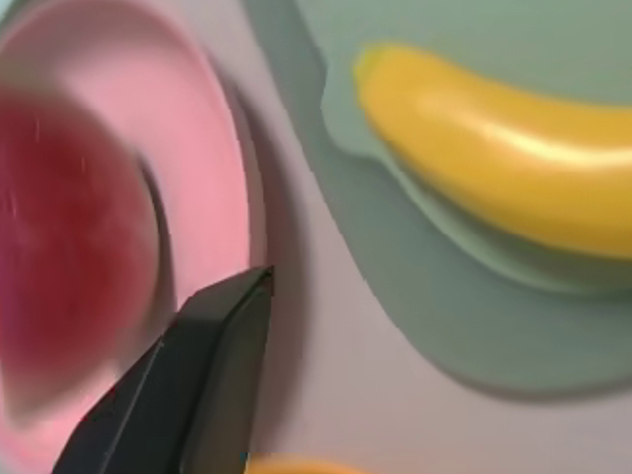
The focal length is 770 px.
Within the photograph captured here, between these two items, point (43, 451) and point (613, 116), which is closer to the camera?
point (613, 116)

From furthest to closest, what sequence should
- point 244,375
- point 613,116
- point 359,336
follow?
point 359,336
point 613,116
point 244,375

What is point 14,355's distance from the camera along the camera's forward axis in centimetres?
27.6

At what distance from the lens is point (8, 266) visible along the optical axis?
27.4cm

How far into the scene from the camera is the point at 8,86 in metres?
0.302

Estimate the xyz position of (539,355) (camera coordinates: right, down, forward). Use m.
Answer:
(0.066, 0.035, 0.221)

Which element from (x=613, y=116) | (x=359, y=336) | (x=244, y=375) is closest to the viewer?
(x=244, y=375)

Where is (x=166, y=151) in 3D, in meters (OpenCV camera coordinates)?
(-0.058, -0.034, 0.320)

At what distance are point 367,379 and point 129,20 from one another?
0.177 m

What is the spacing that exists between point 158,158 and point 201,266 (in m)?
0.051

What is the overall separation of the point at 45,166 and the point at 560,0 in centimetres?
18.6

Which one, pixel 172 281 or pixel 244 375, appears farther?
pixel 172 281

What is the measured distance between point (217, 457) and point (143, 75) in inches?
10.12

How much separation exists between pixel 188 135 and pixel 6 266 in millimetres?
82

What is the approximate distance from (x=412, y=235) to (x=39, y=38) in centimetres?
20.0

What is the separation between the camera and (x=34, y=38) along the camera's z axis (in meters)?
0.354

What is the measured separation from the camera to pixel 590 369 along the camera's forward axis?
211 millimetres

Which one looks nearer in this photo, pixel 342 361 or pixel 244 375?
pixel 244 375

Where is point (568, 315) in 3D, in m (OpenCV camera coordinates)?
(0.073, 0.023, 0.216)

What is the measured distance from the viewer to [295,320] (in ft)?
0.914

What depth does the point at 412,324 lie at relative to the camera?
249 mm

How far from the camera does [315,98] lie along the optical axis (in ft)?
0.908

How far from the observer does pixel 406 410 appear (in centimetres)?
24.9
